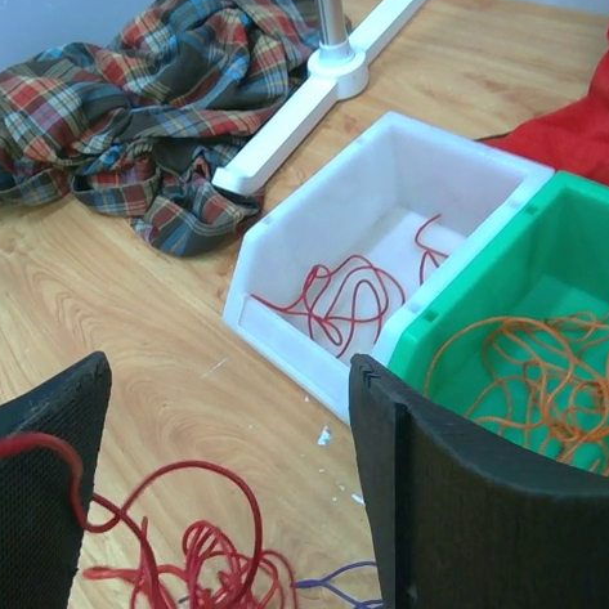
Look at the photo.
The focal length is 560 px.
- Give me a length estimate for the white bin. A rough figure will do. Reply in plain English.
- Looks like 18 cm.
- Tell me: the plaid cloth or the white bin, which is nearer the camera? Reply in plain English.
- The white bin is closer.
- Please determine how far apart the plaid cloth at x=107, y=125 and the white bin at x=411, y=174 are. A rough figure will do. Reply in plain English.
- It's about 27 cm.
